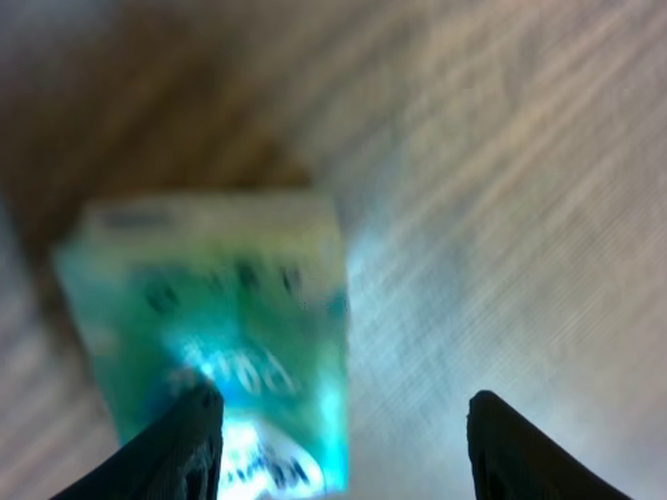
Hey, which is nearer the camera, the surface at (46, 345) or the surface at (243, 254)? the surface at (243, 254)
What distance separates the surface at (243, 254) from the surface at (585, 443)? 19.5 centimeters
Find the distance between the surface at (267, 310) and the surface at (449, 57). 7.3 centimeters
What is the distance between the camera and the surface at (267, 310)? 8.7 centimeters
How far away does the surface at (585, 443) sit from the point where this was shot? 19.8 centimeters
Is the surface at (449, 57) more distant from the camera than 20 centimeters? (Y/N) N
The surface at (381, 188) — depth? 11.4 centimeters
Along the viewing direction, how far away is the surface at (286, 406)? 9.6 centimeters
